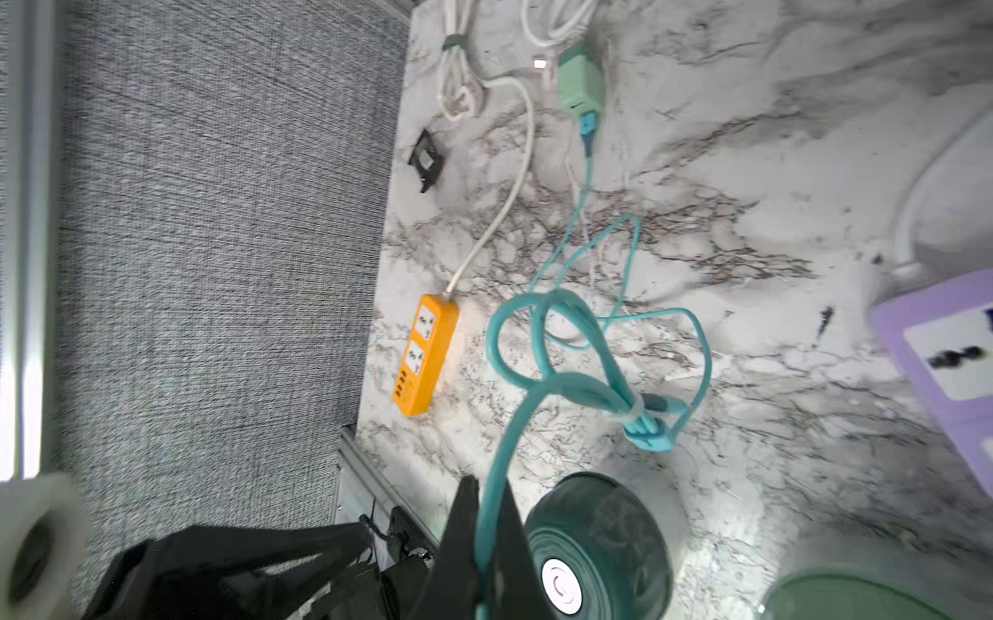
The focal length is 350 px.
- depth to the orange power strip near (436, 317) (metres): 0.447
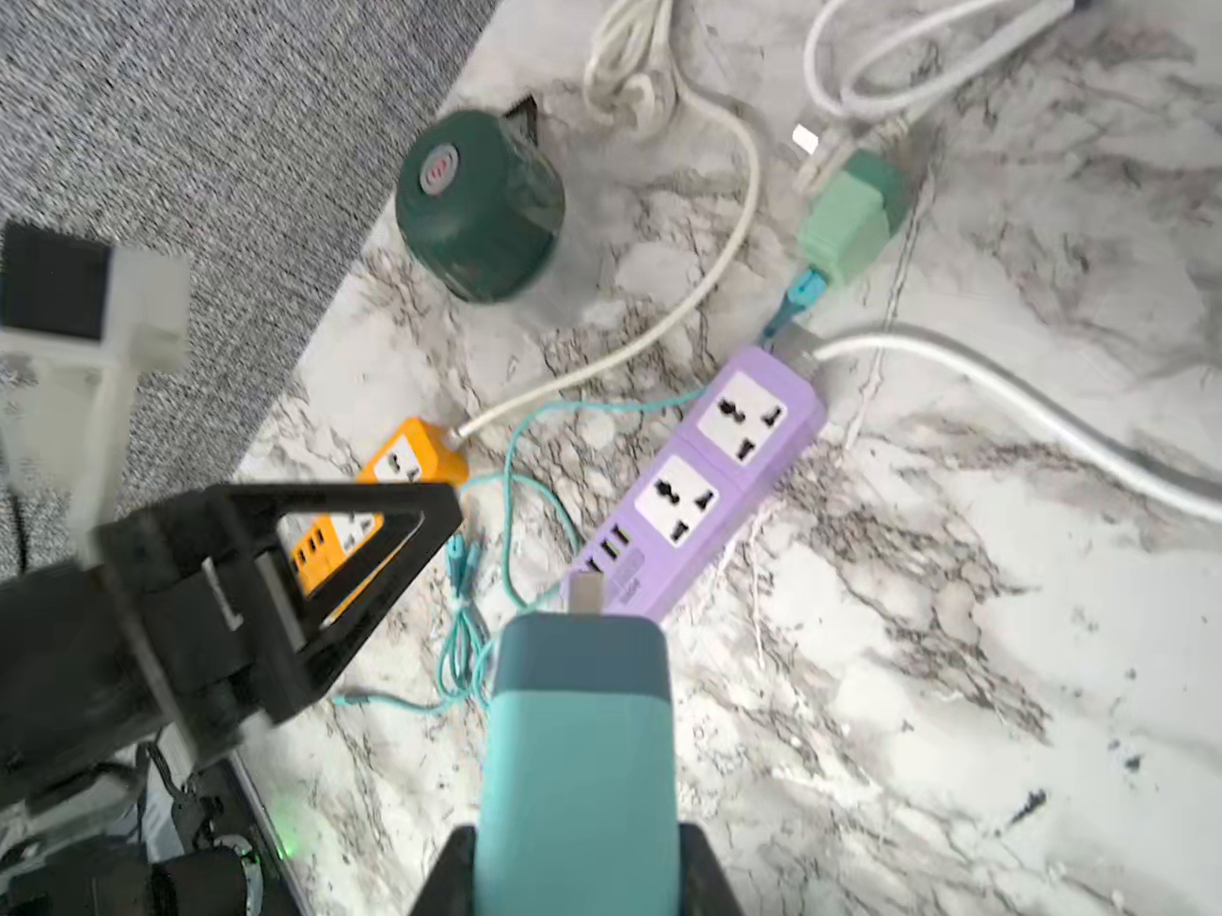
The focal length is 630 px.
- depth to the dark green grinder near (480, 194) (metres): 0.322
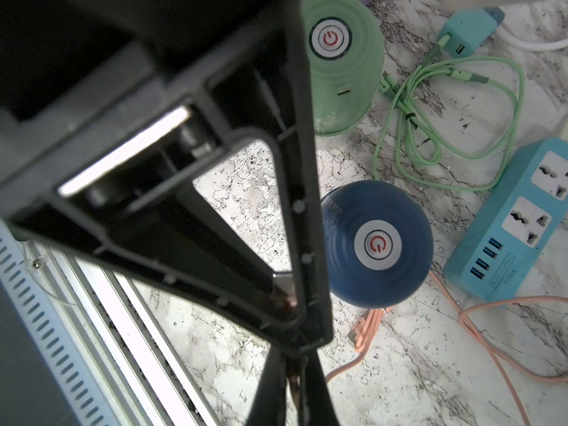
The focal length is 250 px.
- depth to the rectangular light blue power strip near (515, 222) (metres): 0.233
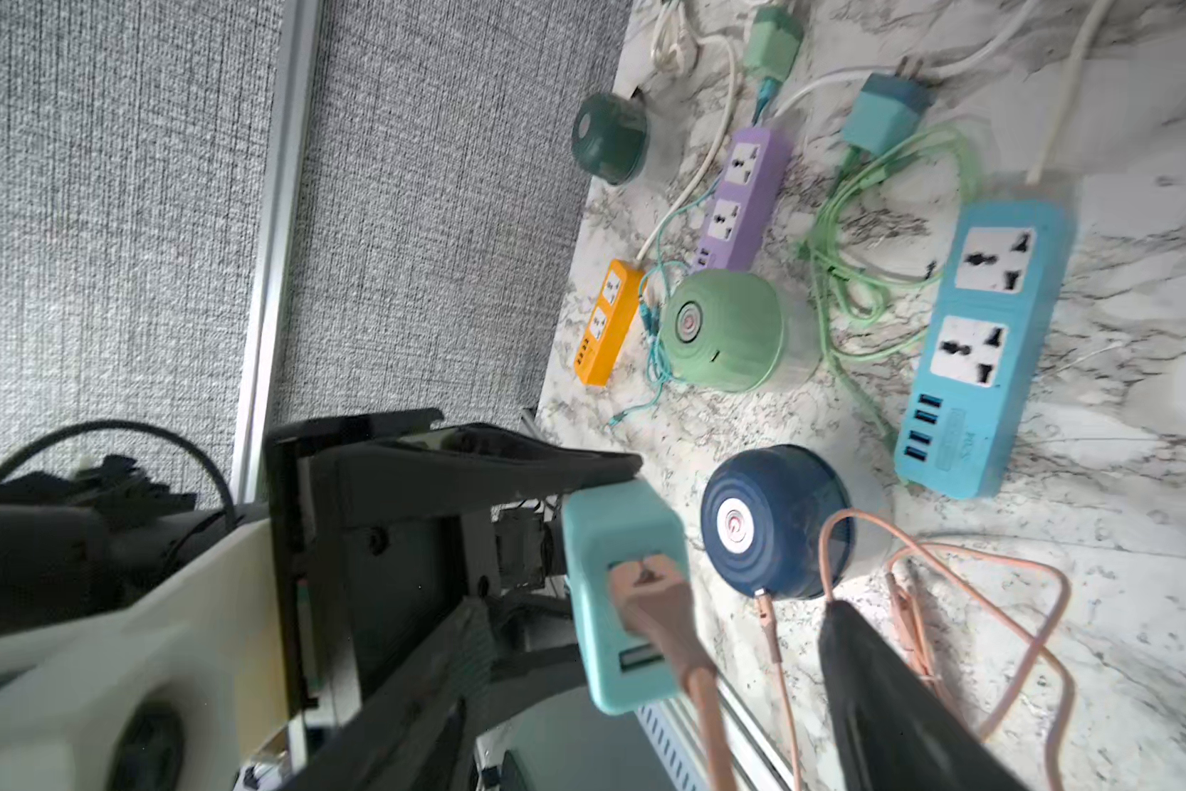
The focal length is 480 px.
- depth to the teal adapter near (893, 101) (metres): 0.334
